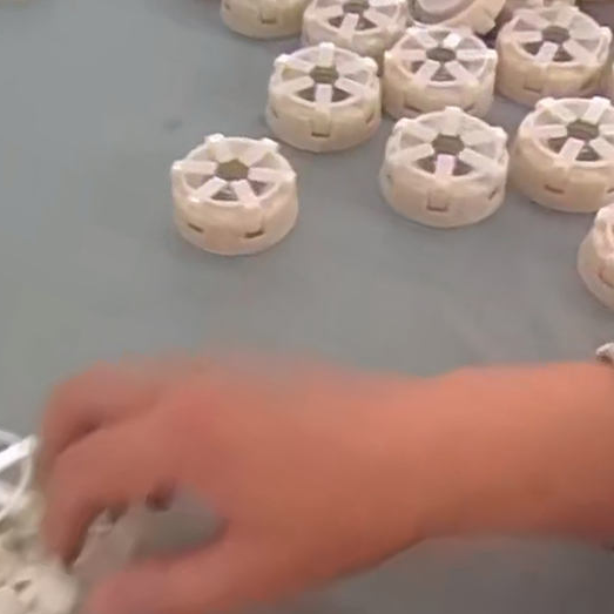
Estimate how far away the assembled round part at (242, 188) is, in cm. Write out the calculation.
Edge pixels: (171, 196), (298, 196)
Actual size: about 6.5 cm
Size in pixels = 298 - 171 = 127 px
Focal length: about 820 px
Depth = focal length * actual size / size in pixels = 820 * 6.5 / 127 = 42.0 cm
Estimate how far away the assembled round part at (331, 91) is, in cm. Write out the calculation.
Edge pixels: (266, 98), (381, 98)
Actual size: about 6.4 cm
Size in pixels = 381 - 266 = 115 px
Depth = focal length * actual size / size in pixels = 820 * 6.4 / 115 = 45.6 cm
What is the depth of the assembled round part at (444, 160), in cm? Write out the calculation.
Edge pixels: (380, 168), (507, 168)
Actual size: about 6.6 cm
Size in pixels = 507 - 380 = 127 px
Depth = focal length * actual size / size in pixels = 820 * 6.6 / 127 = 42.6 cm
